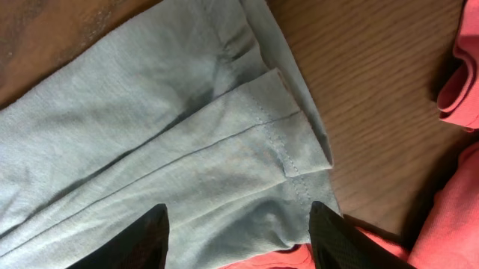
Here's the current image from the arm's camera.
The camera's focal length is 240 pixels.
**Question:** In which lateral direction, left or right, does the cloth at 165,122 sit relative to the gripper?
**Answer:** left

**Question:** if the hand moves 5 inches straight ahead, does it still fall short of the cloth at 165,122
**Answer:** no

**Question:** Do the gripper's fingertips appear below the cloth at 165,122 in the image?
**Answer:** yes

